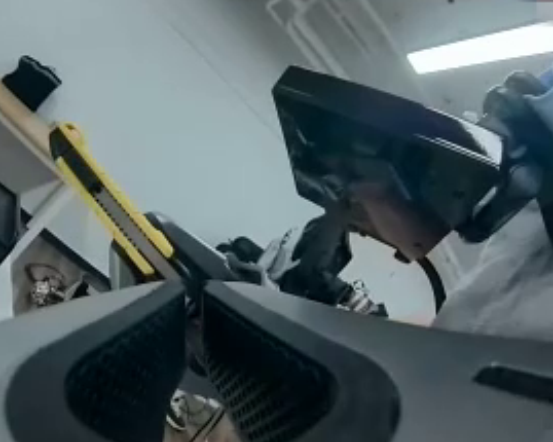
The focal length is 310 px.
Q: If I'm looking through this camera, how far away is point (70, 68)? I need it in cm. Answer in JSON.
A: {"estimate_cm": 186.8}
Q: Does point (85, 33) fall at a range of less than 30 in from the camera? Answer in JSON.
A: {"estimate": false}
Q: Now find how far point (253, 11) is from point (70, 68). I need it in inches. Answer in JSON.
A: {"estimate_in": 71.9}
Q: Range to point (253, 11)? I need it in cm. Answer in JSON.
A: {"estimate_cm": 255.8}
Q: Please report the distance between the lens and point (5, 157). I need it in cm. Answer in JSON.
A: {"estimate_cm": 180.5}
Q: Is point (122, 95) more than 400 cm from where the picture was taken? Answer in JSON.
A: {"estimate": false}
